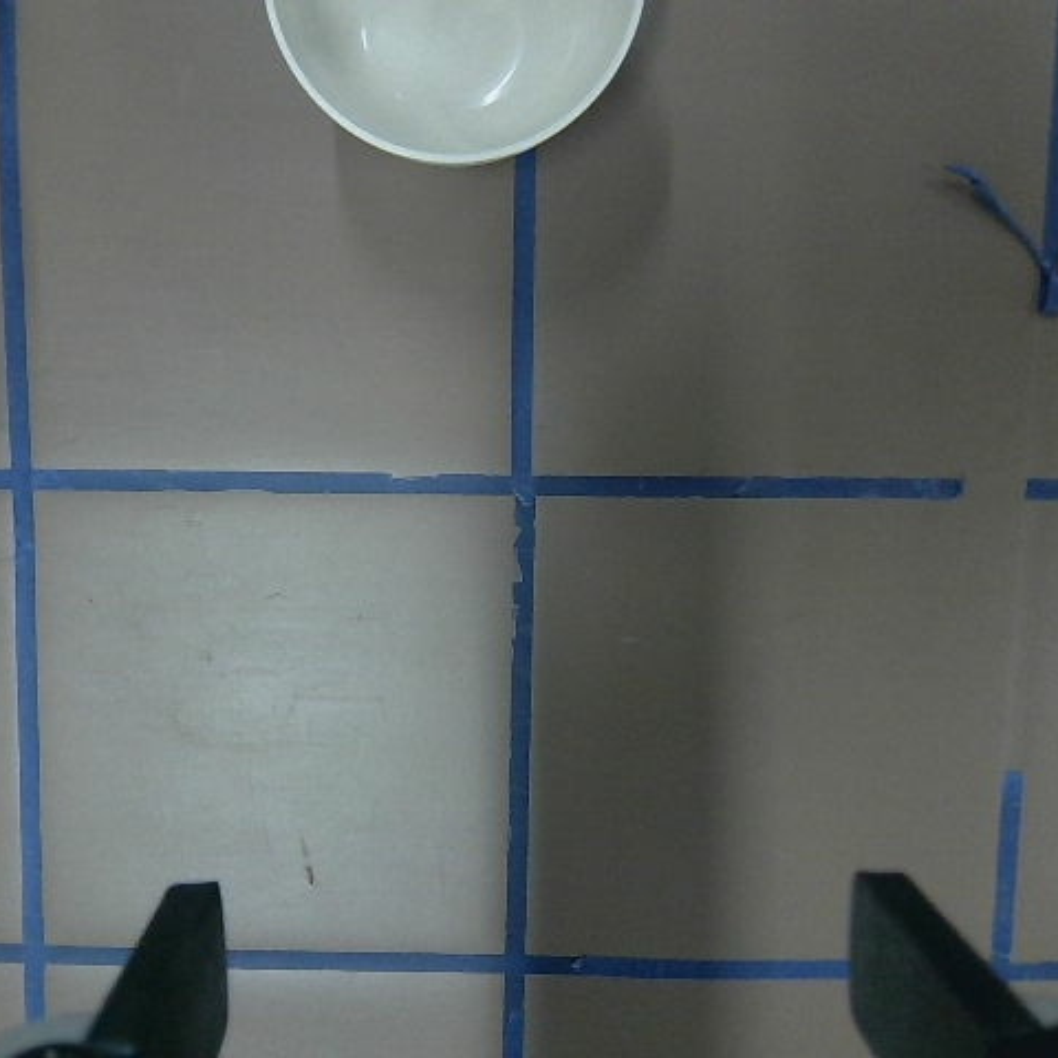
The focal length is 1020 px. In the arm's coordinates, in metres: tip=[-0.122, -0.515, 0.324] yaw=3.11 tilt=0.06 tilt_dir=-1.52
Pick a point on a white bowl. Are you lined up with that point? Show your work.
White bowl: at (448, 82)
Going straight down, the gripper lands at: (486, 613)
Gap right in the picture ≈ -0.014 m
Gap up in the picture ≈ 0.243 m
Picture right, in the arm's axes = (cos(yaw), sin(yaw)) = (cos(3.11), sin(3.11)) = (-1.000, 0.032)
Picture up, in the arm's axes = (-sin(yaw), cos(yaw)) = (-0.032, -1.000)
Move = gap right * picture right + gap up * picture up = -0.014 * (-1.000, 0.032) + 0.243 * (-0.032, -1.000) = (0.006, -0.243) m
New position = tip + move = (-0.122, -0.515) + (0.006, -0.243) = (-0.116, -0.758) m
Distance to move = sqrt(0.006^2 + (-0.243)^2) = 0.243 m
Lined up (within 0.02 m)? 0.243 >= 0.02, so no
